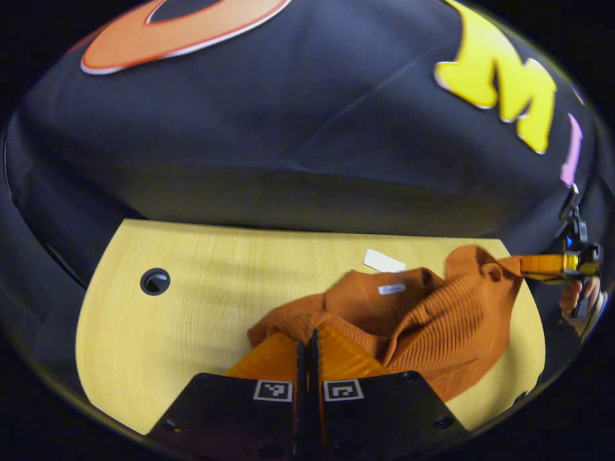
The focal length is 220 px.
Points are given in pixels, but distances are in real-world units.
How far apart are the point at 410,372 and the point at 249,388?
62 mm

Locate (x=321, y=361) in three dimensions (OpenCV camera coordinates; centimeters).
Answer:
(0.7, 7.1, 8.6)

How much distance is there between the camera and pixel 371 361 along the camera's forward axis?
0.266 feet

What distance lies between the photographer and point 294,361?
0.277ft

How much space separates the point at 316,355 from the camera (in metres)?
0.09

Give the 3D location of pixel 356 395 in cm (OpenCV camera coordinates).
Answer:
(1.6, 6.4, 5.2)

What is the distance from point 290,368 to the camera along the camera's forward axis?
0.08 meters

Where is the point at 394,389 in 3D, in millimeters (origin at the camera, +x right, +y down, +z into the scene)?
(31, 64, 52)

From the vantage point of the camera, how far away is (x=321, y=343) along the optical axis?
103mm

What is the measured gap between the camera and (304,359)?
8.7 cm

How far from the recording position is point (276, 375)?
73 millimetres

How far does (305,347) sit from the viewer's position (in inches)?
3.93

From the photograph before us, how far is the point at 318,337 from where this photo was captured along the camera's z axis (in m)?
0.11
